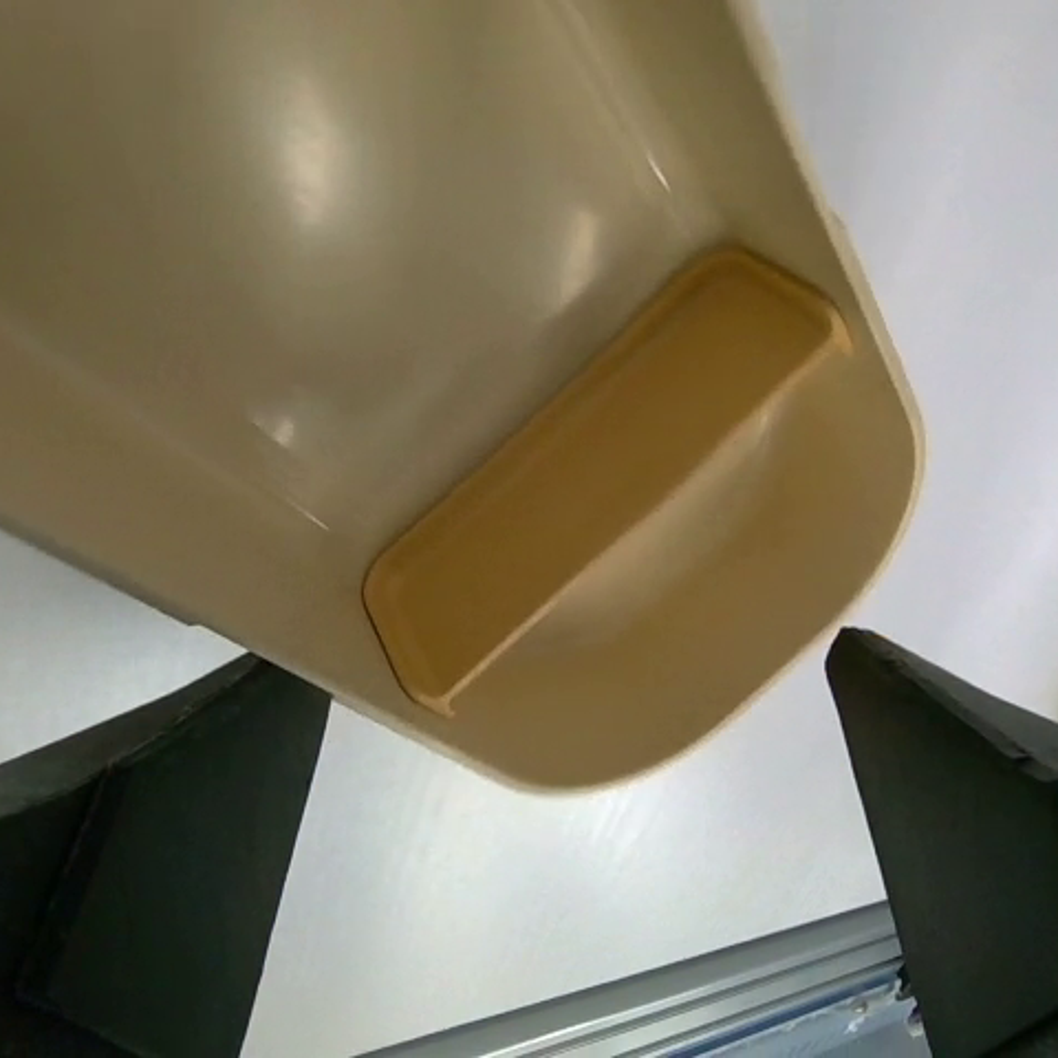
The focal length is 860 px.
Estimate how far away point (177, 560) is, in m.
0.125
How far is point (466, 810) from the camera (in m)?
0.229
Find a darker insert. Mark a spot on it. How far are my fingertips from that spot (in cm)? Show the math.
Where the fingertips would meet: at (585, 648), depth ≈ 14.9 cm
Darker insert: at (605, 486), depth ≈ 15.3 cm
Forward = object depth - fingertip depth = 15.3 - 14.9 = 0.4 cm
Right of the fingertips ≈ 0.3 cm
Down from the fingertips ≈ -2.8 cm
Total distance = √(forward² + right² + down²) = √(0.4² + 0.3² + (-2.8)²) = 2.8 cm
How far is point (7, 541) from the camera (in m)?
0.135
